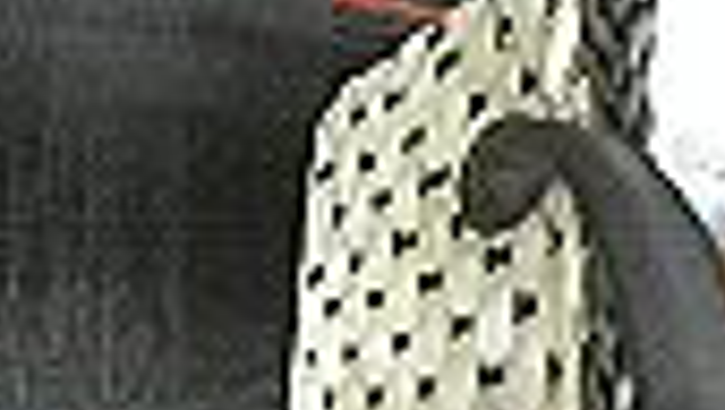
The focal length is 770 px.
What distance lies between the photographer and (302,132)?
0.50 meters

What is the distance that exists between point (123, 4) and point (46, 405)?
21.9 centimetres

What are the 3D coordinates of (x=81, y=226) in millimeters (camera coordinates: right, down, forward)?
(-146, 11, 436)

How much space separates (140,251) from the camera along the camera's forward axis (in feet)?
1.47

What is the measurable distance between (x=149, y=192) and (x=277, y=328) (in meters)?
0.11

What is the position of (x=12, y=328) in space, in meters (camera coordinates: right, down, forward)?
(-0.173, 0.063, 0.420)

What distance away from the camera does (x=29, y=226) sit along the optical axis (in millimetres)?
427

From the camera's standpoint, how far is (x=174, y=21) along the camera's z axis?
467 mm

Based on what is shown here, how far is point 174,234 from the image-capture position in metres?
0.46

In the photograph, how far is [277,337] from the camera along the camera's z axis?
47.8 cm

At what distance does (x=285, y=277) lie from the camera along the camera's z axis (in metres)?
0.48

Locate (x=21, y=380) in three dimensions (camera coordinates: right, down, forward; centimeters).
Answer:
(-16.9, 8.9, 42.0)

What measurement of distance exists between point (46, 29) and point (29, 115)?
4.7 cm

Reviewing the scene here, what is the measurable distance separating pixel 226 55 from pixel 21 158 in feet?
0.41

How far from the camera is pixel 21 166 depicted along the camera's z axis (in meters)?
0.43

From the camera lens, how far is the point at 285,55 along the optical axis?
0.50 m
